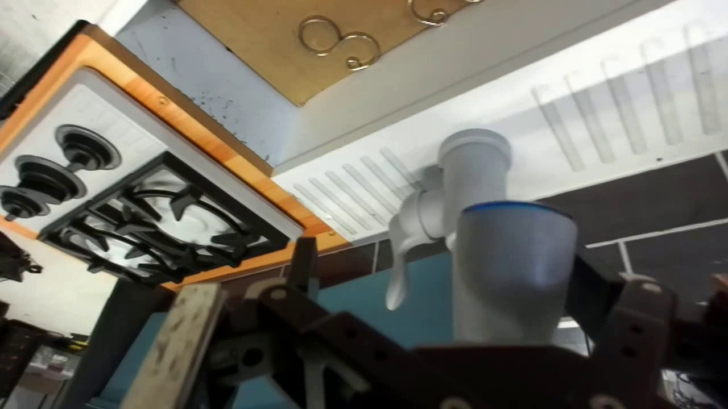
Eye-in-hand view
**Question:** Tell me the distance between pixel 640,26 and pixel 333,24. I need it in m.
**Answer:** 0.226

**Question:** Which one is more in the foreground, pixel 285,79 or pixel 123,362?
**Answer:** pixel 285,79

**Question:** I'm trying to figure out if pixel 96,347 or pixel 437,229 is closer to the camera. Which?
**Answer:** pixel 437,229

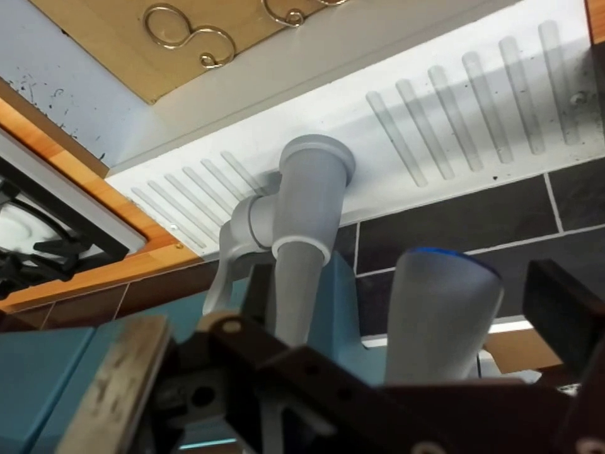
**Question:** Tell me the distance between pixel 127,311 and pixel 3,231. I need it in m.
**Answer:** 0.126

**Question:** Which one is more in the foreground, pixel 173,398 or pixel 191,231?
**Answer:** pixel 173,398

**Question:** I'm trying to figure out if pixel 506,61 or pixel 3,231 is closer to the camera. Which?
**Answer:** pixel 506,61

